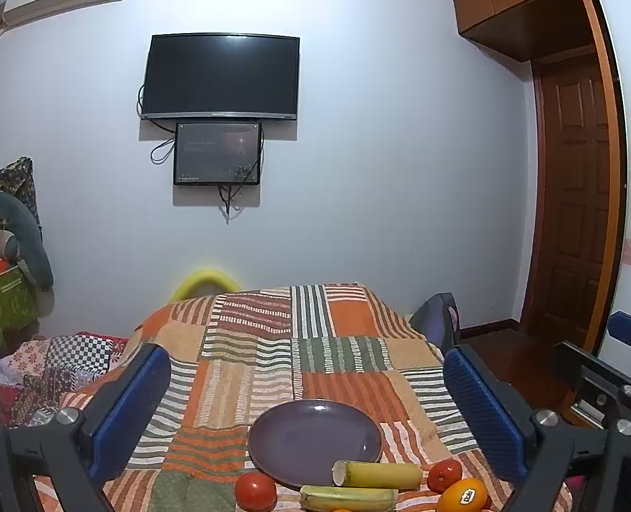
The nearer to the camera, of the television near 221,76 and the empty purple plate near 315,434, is the empty purple plate.
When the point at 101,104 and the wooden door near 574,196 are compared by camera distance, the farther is the wooden door near 574,196.
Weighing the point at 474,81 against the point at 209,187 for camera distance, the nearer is the point at 209,187.
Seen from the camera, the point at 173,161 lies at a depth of 134 centimeters.
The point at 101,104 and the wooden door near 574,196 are 279 centimeters apart.
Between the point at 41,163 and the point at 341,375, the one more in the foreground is the point at 341,375.
